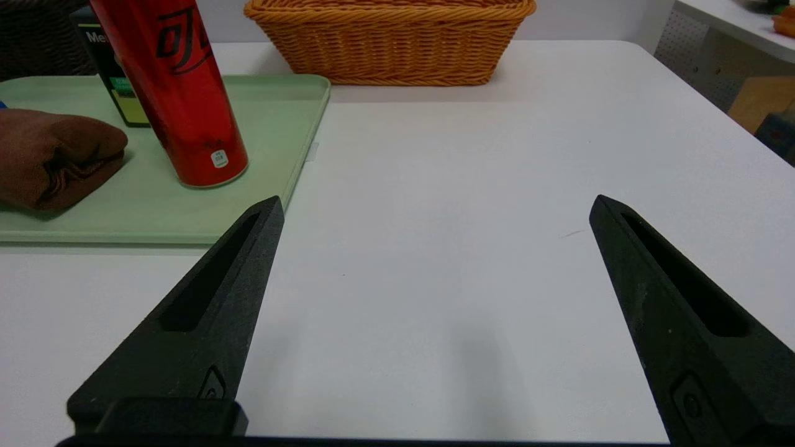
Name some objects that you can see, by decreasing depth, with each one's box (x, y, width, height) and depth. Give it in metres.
- brown wicker basket: [245, 0, 291, 86], 0.412 m
- green tray: [0, 75, 330, 170], 0.396 m
- black green box: [70, 6, 80, 121], 0.324 m
- brown cloth: [0, 109, 127, 101], 0.279 m
- red can: [91, 0, 157, 187], 0.243 m

